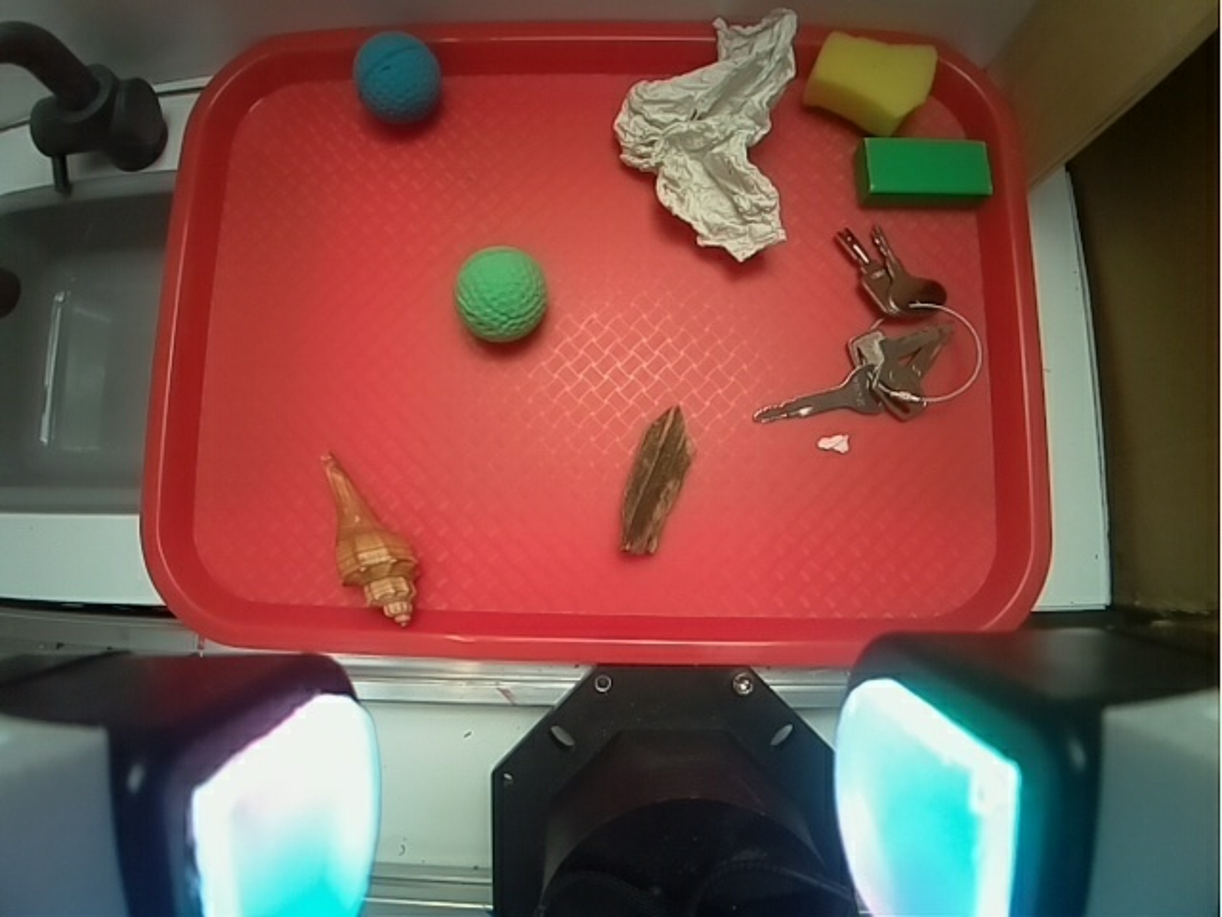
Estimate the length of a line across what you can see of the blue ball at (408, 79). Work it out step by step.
Actual size ≈ 4.3 cm
Edges: (354, 79), (442, 79)
Size in the image = 442 − 354 = 88 px
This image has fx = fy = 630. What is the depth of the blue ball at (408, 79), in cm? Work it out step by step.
Distance = focal length × actual size ÷ size in the image = 630 × 4.3 ÷ 88 = 30.8 cm
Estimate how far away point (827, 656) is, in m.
0.276
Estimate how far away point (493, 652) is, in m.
0.281
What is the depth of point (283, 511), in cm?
30.4
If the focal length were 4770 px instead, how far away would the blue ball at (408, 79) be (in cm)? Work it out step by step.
Distance = focal length × actual size ÷ size in the image = 4770 × 4.3 ÷ 88 = 233.1 cm
